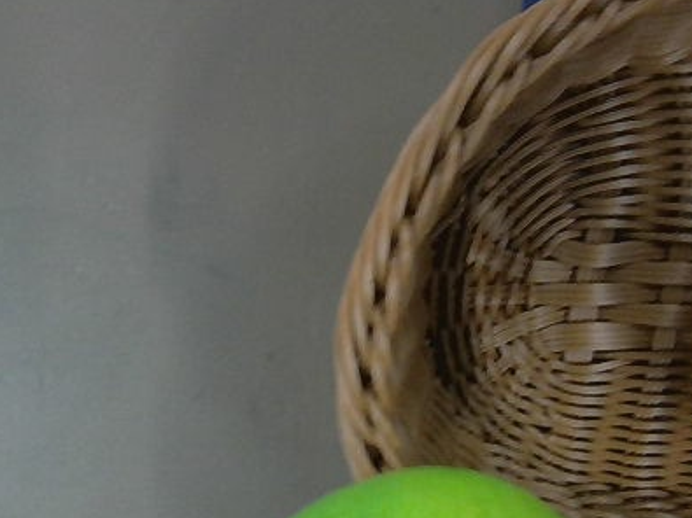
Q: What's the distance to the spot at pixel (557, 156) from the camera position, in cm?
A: ~29.0 cm
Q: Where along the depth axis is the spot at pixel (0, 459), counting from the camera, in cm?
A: ~29.8 cm
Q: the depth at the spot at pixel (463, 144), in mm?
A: ~224 mm
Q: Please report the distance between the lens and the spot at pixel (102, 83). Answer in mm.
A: ~274 mm
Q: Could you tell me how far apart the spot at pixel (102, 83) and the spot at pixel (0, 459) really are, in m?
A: ~0.142 m
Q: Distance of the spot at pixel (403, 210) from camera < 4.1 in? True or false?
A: false
